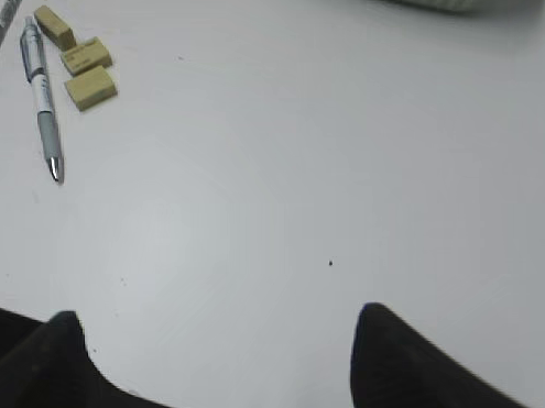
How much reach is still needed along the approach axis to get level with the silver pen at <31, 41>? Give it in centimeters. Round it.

33 cm

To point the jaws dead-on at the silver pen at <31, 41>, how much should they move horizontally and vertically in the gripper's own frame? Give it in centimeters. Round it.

14 cm left, 4 cm up

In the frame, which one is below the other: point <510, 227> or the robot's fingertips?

the robot's fingertips

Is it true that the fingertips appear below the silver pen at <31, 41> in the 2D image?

yes

